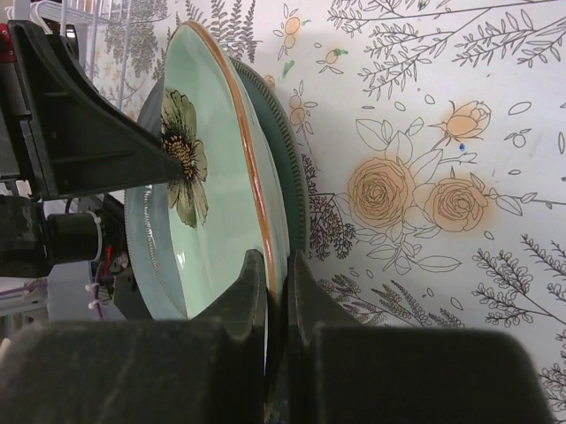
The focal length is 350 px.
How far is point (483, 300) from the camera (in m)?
0.16
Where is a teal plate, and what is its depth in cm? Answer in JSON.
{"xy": [150, 245], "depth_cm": 30.9}
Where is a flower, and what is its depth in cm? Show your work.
Location: (179, 141)
Edges: (176, 90), (193, 227)
Size in the image = sqrt((193 - 176)^2 + (227 - 90)^2) = 138 px
Actual size ≈ 9.0 cm
Depth = focal length * actual size / size in the image = 350 * 9.0 / 138 = 22.8 cm
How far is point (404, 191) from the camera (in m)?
0.18
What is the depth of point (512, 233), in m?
0.15
